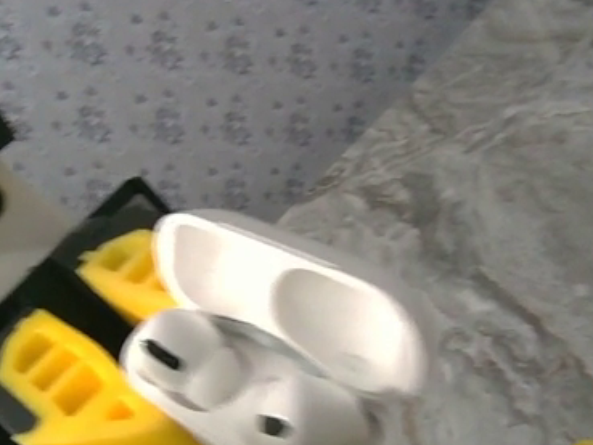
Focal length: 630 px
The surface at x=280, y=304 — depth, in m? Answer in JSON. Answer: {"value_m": 0.105}
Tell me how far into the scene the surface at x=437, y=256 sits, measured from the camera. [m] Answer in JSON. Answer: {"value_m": 0.581}
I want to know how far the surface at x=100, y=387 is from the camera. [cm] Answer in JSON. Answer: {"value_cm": 13.4}
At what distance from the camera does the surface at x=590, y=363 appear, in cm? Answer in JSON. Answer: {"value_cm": 44.1}
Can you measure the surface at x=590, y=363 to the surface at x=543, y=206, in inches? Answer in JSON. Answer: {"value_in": 6.0}
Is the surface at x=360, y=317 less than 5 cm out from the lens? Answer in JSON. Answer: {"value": false}
